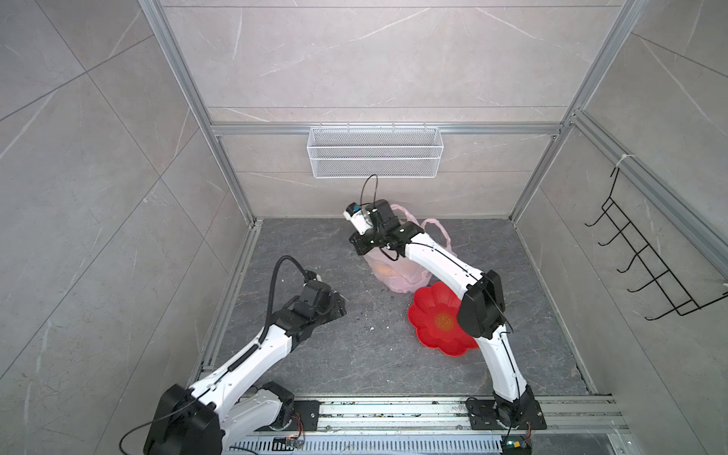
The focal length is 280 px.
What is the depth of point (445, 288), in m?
0.96
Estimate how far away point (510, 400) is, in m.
0.64
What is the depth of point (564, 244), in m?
0.95
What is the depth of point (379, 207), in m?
0.70
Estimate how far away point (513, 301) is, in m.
0.98
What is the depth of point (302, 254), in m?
1.10
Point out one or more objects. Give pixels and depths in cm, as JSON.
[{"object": "aluminium mounting rail", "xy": [564, 416], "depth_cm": 76.5}, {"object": "black wire hook rack", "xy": [638, 247], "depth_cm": 71.1}]
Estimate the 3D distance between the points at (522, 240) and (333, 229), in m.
0.83
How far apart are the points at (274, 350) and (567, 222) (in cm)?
102.9
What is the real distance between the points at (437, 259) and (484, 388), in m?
0.46
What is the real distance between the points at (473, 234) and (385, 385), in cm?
70.7
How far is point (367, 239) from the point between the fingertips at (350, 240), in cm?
12.3
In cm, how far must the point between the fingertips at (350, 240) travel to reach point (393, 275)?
20.8
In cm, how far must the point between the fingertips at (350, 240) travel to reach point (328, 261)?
21.5
